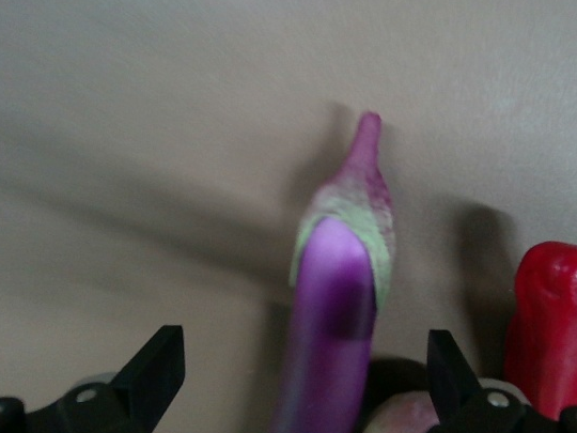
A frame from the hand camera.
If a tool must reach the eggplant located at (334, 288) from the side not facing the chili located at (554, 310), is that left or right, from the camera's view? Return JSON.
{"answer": "left"}
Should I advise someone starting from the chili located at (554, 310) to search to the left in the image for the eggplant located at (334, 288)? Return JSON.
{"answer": "yes"}
